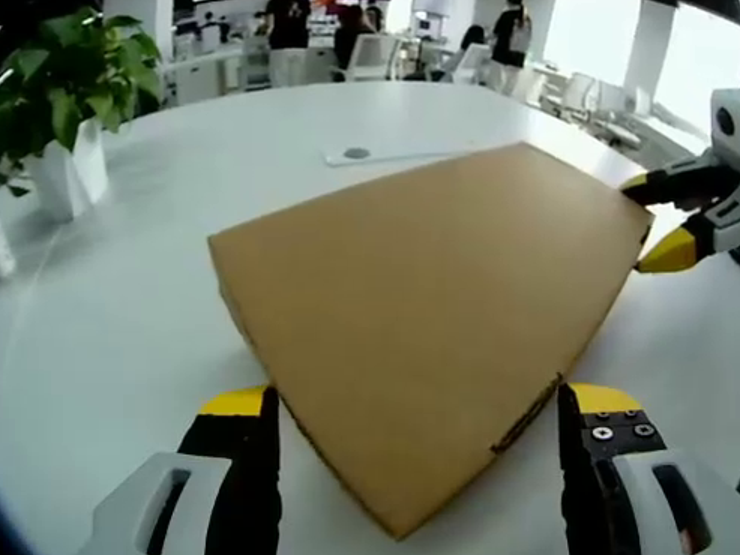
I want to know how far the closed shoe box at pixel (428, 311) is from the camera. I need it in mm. approximately 118 millimetres
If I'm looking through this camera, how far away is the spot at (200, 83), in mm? approximately 2195 millimetres
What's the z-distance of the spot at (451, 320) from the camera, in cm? approximately 11.6 centimetres
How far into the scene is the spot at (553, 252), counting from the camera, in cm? approximately 14.5 centimetres
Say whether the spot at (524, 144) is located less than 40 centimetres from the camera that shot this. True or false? true
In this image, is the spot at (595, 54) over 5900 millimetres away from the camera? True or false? false
